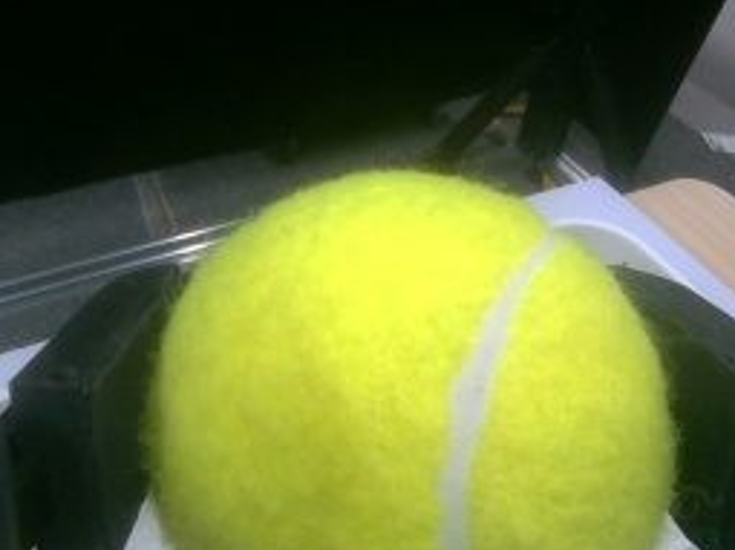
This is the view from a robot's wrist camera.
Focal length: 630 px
**Question:** What's the camera depth reading for the tennis ball at (413,393)?
**Answer:** 6.2 centimeters

**Question:** Please compute the straight-line distance between the tennis ball at (413,393) and pixel (655,439).
**Answer:** 3.1 centimeters

**Question:** Along the viewing direction, how far away is pixel (465,93)?
**Answer:** 139.2 centimeters

**Question:** If you measured straight from pixel (295,1) to pixel (309,298) with a ruler, what would you get?
**Answer:** 108.0 centimeters

**Question:** Which of pixel (655,439) and pixel (295,1) is at the front, depth-wise?
**Answer:** pixel (655,439)

**Question:** Based on this photo, what's the distance between pixel (465,93) and pixel (295,30)?
**Answer:** 46.3 centimeters

**Question:** depth of pixel (410,254)
**Answer:** 6.9 centimeters

**Question:** Need depth of pixel (727,41) from the camera.
**Answer:** 211.8 centimeters

